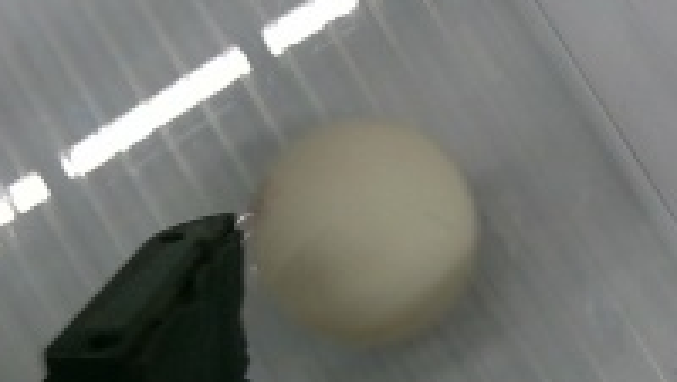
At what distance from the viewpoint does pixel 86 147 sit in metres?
0.169

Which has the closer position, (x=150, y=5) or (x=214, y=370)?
(x=214, y=370)

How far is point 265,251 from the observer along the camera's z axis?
143 millimetres

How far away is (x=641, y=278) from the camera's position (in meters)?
0.149

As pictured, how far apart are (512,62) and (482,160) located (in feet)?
0.072

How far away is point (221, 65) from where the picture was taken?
165 millimetres

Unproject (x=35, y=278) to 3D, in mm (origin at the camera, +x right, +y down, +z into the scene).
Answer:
(-67, 20, 169)

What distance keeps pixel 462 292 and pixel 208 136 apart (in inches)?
2.55

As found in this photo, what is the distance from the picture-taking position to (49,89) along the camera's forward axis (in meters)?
0.171

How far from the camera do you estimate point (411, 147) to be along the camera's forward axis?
0.143m

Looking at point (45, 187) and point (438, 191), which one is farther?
point (45, 187)

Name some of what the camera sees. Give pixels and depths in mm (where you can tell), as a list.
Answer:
- clear plastic tray (627, 177)
- small white ball (367, 231): 137 mm

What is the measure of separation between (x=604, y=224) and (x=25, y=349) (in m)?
0.130

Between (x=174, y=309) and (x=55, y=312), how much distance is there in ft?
0.319

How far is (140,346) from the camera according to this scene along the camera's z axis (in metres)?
0.074

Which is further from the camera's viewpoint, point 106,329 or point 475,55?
point 475,55

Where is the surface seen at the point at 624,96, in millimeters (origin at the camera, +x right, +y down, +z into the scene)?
(60, -20, 152)

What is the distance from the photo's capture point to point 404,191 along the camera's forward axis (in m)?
0.139
